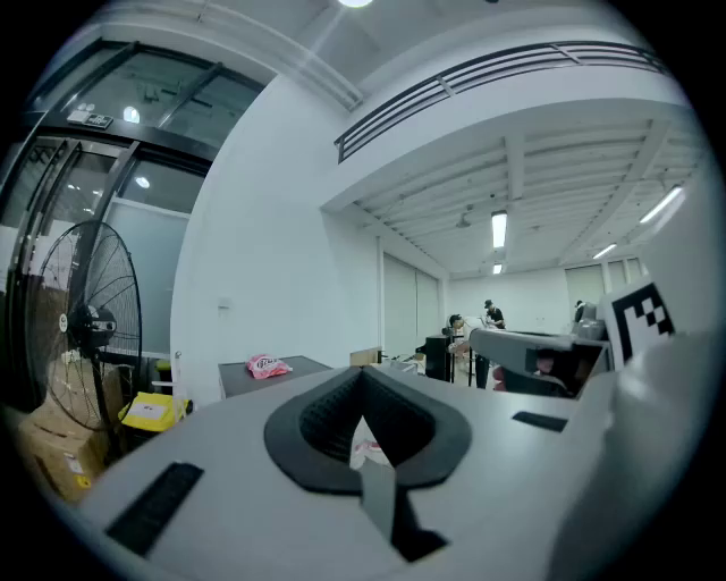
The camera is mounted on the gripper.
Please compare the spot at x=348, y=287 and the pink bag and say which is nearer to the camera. The pink bag.
